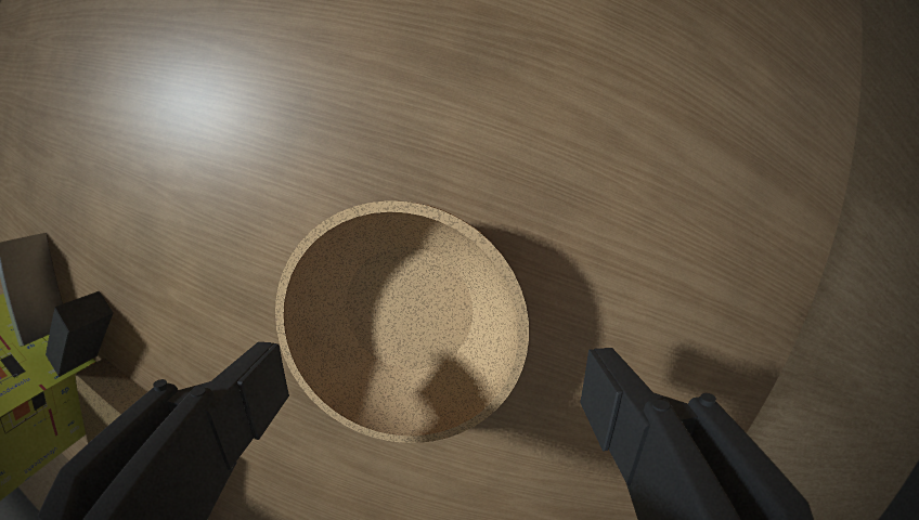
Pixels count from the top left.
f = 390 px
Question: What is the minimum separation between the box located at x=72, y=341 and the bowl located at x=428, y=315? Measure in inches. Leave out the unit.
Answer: 6.7

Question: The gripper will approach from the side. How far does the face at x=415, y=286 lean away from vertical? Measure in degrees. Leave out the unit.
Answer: 90

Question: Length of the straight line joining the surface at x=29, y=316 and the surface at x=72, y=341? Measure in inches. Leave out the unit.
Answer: 2.9

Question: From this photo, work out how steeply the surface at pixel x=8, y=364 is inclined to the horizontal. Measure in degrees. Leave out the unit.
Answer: 90

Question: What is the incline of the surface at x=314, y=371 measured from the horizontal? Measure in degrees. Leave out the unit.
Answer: 76

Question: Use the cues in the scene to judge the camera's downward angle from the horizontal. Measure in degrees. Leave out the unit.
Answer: 79

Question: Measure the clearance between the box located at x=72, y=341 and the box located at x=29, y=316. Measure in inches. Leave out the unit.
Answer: 1.0

